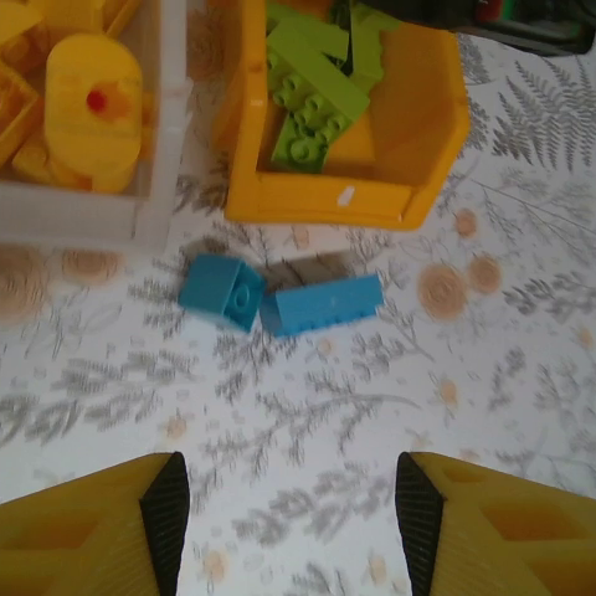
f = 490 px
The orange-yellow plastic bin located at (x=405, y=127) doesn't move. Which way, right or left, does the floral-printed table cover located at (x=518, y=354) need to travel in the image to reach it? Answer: Left
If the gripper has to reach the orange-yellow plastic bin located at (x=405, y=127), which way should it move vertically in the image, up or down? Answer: Up
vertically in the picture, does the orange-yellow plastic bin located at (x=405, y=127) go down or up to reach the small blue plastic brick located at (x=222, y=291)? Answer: Down
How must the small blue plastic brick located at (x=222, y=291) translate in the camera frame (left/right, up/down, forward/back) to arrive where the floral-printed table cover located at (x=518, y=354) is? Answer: 19.8 cm right, 4.4 cm down, 10.3 cm forward
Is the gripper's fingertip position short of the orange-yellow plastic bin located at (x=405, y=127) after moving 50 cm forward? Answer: Nope
